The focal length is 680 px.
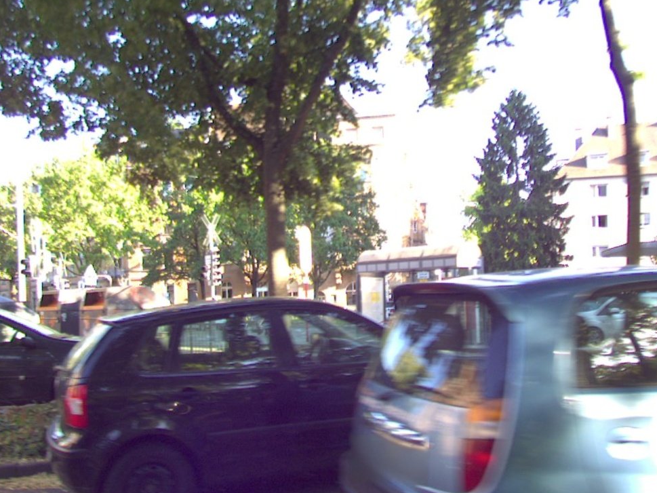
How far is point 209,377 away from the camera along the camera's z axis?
4.51 m

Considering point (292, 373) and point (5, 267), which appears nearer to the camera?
point (292, 373)

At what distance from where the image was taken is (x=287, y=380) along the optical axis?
185 inches

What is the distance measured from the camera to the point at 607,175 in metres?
63.2

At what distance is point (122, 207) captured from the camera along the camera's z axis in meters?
45.3

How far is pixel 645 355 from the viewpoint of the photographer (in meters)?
2.88

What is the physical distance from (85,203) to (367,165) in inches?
1284

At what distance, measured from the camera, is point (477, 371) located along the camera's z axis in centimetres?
305

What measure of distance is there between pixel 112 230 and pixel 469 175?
882 inches

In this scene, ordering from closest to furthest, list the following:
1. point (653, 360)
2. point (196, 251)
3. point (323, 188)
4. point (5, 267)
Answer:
point (653, 360) → point (323, 188) → point (5, 267) → point (196, 251)

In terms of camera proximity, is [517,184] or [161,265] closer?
[517,184]

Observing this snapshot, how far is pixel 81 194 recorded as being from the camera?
4027 cm

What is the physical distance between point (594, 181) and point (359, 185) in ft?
188

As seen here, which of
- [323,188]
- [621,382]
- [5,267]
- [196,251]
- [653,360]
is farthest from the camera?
[196,251]

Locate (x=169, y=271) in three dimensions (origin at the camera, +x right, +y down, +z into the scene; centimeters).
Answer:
(-1381, 217, 5897)

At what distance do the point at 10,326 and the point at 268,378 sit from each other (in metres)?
5.39

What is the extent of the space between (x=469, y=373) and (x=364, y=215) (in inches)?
2032

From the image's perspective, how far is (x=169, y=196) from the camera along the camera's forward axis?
5915 cm

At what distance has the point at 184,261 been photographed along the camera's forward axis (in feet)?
219

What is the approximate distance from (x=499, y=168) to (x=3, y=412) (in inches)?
1501

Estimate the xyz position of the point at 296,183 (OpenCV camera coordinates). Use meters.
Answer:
(-0.52, -0.99, 11.14)

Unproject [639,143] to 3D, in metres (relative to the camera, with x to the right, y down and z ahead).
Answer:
(3.38, -1.08, 7.46)
